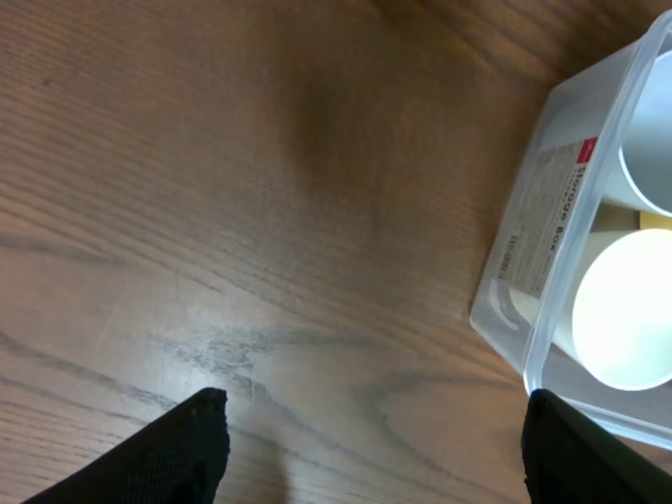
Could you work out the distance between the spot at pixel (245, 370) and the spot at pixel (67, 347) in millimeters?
97 mm
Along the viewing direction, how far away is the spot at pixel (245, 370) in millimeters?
273 mm
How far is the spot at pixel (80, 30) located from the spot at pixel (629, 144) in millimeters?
317 mm
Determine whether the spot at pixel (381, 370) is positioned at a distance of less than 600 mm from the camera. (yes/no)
Yes
